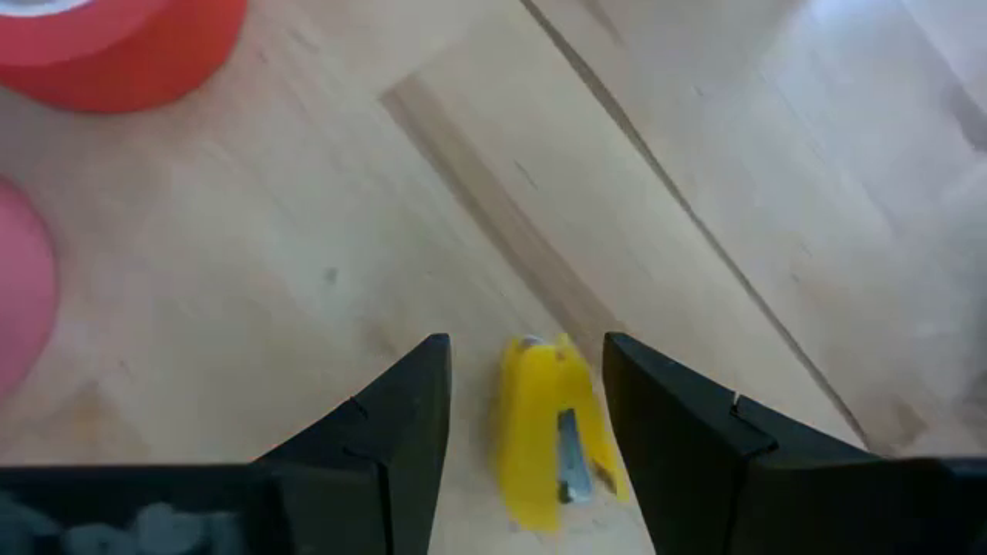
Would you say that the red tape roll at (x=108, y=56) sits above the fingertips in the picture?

Yes.

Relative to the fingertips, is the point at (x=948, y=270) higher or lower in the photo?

Higher.

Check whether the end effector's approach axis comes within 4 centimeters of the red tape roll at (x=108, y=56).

No.

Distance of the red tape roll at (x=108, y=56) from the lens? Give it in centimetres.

9.3

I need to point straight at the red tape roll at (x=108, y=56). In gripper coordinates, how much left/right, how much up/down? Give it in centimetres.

8.1 left, 6.2 up

